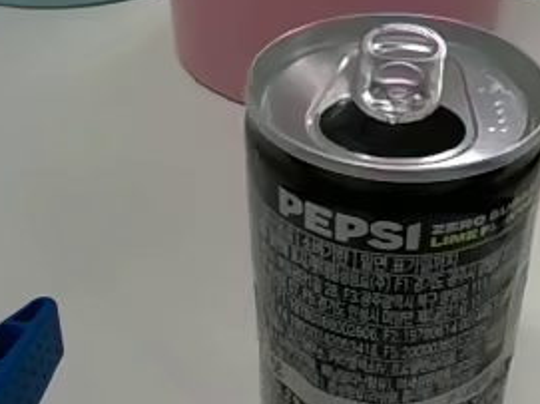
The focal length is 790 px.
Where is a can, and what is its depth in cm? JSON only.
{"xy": [395, 285], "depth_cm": 12.2}
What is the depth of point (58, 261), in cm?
23.8
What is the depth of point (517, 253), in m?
0.132
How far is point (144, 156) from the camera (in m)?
0.286
